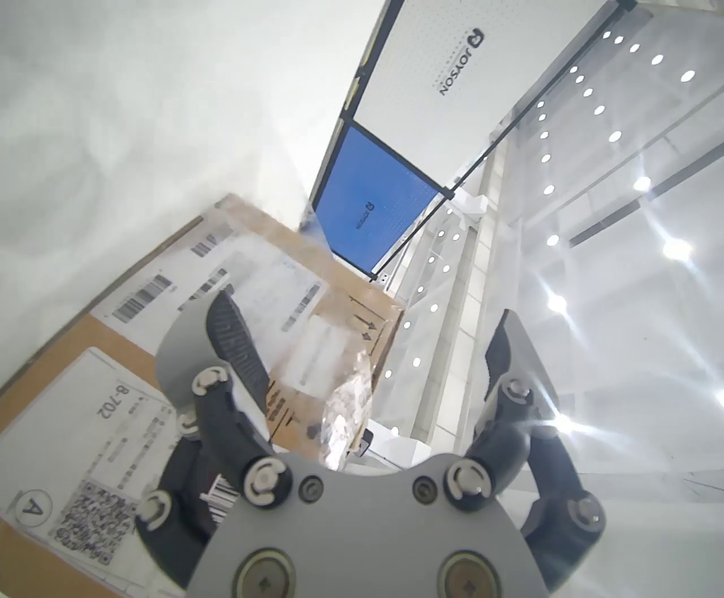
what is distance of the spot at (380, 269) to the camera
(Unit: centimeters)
340.7
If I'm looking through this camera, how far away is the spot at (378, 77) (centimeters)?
185.9
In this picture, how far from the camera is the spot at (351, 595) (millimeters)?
43
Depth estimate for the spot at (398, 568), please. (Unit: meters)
0.045
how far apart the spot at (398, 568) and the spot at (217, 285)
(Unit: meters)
0.161
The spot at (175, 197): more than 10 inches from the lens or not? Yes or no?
no
